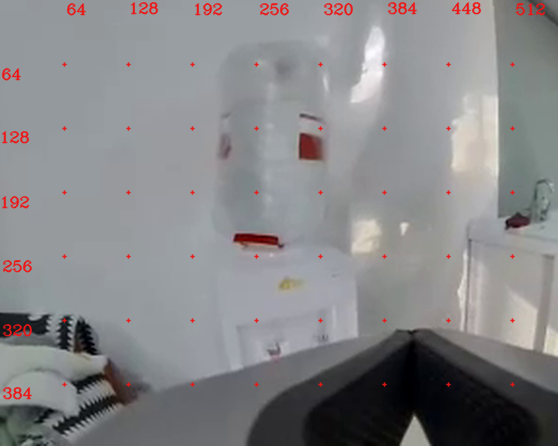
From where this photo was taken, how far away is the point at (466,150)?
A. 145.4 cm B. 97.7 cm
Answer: B.
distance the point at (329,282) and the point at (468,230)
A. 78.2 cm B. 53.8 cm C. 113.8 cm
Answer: A.
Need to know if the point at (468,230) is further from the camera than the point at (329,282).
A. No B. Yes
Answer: B.
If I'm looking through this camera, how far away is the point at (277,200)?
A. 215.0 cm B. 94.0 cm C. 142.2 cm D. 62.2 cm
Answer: D.
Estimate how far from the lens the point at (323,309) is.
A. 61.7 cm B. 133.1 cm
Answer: A.
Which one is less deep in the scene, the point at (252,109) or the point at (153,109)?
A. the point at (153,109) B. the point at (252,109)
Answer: B.
